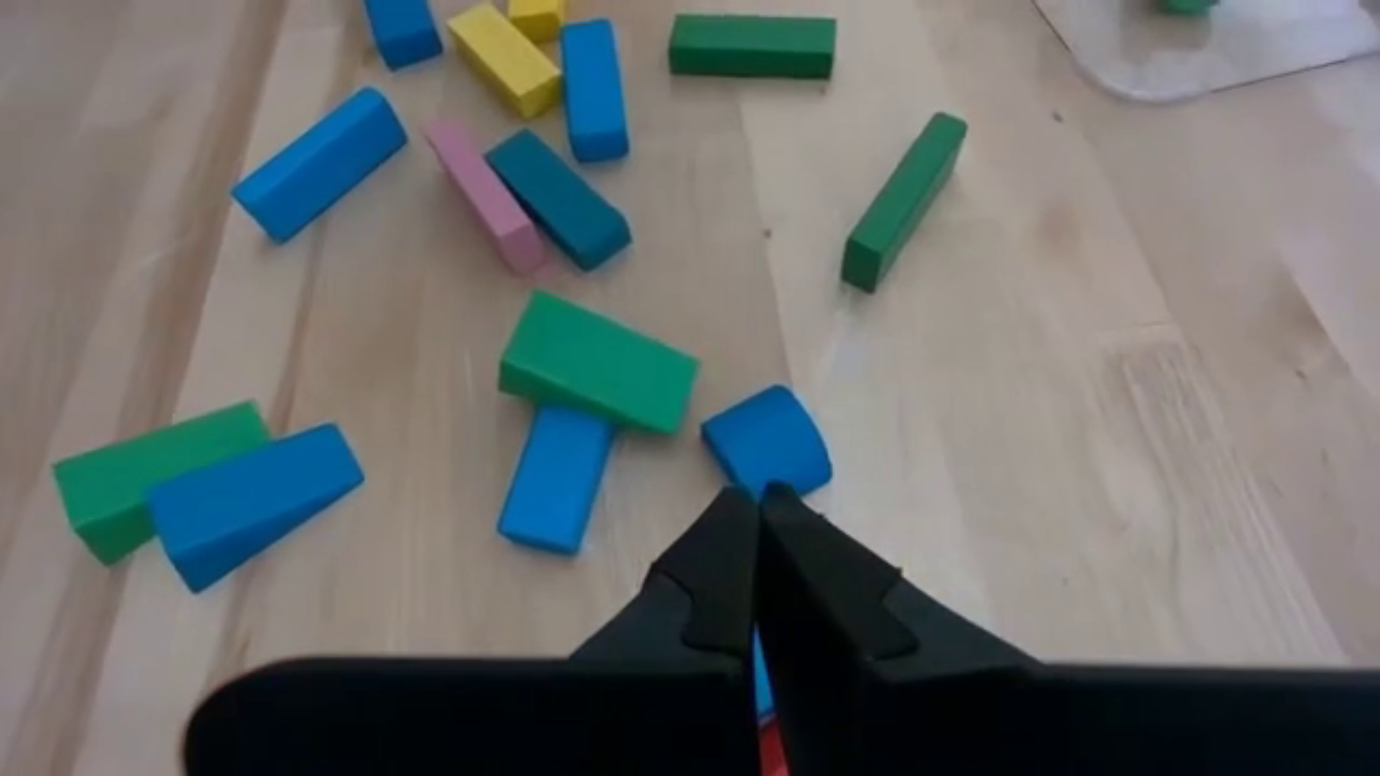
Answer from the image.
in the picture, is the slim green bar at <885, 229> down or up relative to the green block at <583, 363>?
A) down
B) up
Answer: B
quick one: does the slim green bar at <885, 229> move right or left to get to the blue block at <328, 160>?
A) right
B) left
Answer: B
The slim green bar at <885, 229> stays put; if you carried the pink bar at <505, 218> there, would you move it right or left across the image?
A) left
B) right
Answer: B
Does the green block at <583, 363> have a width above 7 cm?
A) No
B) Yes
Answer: A
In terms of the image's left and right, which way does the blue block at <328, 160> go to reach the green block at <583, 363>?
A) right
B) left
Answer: A
